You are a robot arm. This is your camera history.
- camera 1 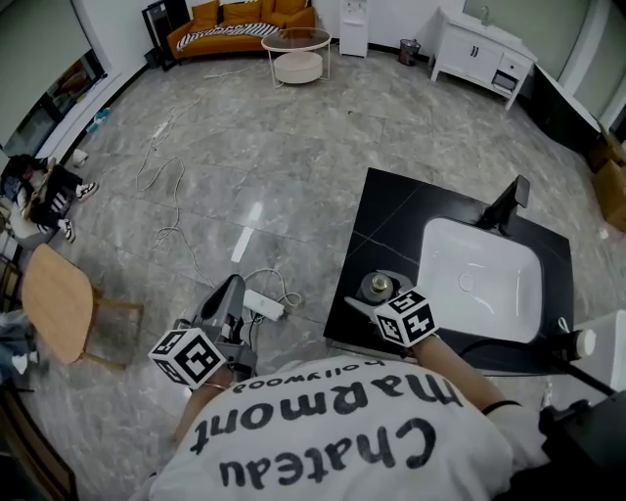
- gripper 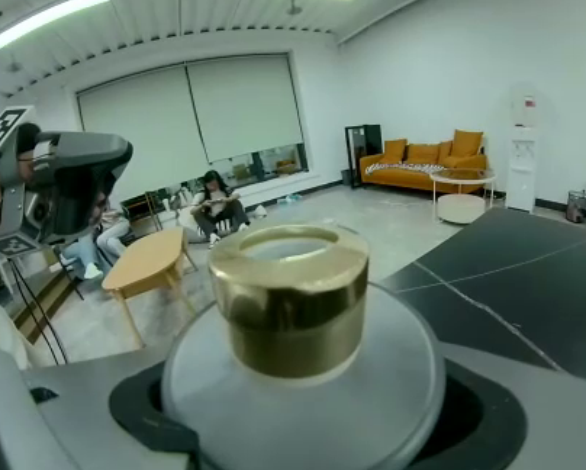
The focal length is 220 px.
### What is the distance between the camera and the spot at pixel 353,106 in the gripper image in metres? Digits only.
3.77

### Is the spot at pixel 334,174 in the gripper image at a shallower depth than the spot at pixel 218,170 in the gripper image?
No.

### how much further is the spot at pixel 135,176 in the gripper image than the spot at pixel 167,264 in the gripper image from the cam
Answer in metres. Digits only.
1.76

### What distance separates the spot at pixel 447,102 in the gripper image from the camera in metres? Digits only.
2.22

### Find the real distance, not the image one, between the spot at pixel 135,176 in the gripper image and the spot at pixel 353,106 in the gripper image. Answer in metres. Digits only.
4.03

